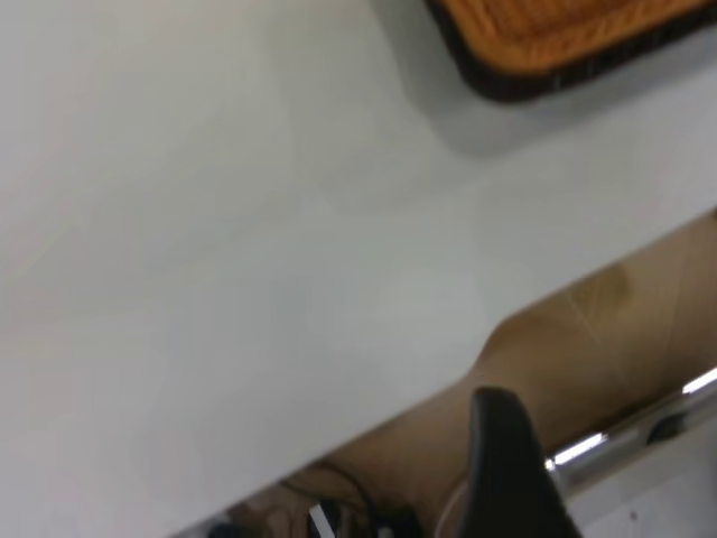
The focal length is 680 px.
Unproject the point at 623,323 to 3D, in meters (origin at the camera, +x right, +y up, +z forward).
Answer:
(0.435, -0.078, 1.169)

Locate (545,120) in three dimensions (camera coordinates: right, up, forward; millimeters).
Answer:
(140, 123, 539)

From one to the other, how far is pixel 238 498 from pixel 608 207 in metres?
0.346

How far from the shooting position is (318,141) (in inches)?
21.29

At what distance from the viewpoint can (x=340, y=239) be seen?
52.4cm

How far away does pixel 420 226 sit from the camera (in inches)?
20.62

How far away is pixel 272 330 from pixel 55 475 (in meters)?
0.184

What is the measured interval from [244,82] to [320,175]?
10.0 cm

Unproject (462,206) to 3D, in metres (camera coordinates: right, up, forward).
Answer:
(0.074, 0.054, 0.526)

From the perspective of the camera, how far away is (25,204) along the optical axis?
1.761ft

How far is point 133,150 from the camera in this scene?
21.41 inches

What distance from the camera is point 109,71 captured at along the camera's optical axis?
1.832 feet

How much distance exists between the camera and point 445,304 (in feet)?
1.675

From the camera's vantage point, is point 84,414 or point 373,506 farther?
point 373,506

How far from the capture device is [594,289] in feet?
3.843

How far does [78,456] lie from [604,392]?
897 mm

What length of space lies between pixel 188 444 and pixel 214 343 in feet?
0.242

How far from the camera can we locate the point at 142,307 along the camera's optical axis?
0.517 metres

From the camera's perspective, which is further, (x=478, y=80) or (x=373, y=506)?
(x=373, y=506)

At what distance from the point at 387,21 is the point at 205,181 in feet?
0.640
